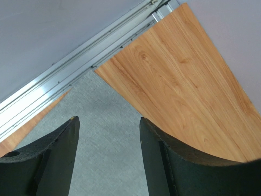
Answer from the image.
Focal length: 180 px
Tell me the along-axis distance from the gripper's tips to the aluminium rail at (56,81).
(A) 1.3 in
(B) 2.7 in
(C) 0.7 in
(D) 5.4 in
(D)
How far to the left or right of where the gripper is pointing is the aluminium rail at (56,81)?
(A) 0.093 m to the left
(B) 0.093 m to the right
(A)
